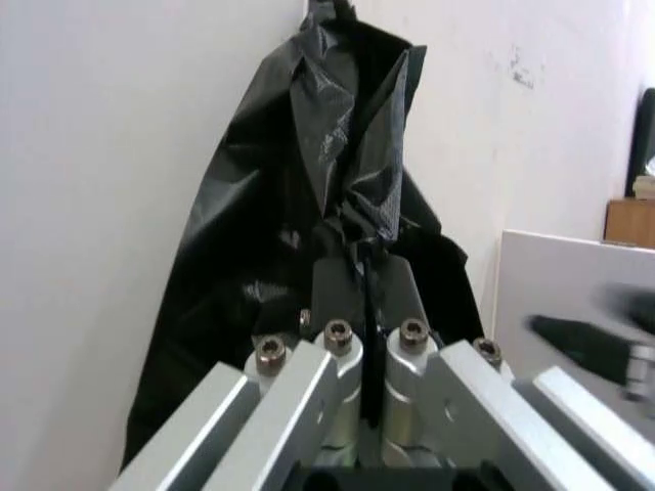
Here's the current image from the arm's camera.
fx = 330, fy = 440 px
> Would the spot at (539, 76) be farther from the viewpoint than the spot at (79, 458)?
Yes.
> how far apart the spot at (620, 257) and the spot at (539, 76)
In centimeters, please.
38.3
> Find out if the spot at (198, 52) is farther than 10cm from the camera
Yes.
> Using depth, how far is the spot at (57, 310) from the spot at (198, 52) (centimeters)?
17.7
